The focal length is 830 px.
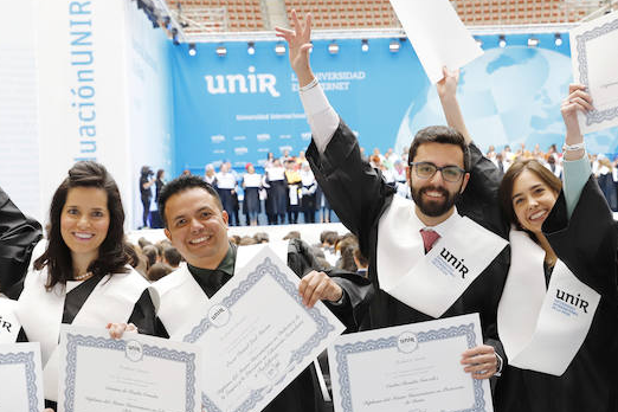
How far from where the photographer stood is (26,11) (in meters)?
12.3

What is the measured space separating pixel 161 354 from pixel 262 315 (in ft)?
1.01

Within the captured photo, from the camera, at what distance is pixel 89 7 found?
459 inches

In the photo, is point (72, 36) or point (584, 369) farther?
point (72, 36)

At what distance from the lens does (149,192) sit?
1378 centimetres

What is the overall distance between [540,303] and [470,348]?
267mm

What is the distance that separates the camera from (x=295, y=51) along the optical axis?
2801 mm

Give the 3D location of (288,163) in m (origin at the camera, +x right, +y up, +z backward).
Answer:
(-0.37, 0.76, -15.25)

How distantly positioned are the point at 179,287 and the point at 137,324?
168mm

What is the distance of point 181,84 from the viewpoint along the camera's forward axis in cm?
1849

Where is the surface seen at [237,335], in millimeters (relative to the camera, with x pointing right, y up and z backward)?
(-210, -383, -2477)

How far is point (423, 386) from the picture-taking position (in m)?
2.46

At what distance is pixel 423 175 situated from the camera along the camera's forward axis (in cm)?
258

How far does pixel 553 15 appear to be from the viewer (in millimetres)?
20355

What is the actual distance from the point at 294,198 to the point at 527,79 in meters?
6.49

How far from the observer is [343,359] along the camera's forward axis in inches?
97.3

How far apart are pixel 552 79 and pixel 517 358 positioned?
55.3ft

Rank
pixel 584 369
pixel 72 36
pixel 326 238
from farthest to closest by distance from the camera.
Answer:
pixel 72 36 > pixel 326 238 > pixel 584 369

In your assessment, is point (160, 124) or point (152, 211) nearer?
point (152, 211)

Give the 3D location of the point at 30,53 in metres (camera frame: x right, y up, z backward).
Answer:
(-3.93, 2.15, -12.23)

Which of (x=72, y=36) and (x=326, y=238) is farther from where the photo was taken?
(x=72, y=36)

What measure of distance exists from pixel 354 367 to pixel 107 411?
73 cm

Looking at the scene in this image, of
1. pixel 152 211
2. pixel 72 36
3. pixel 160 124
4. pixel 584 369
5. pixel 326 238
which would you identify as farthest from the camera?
pixel 160 124
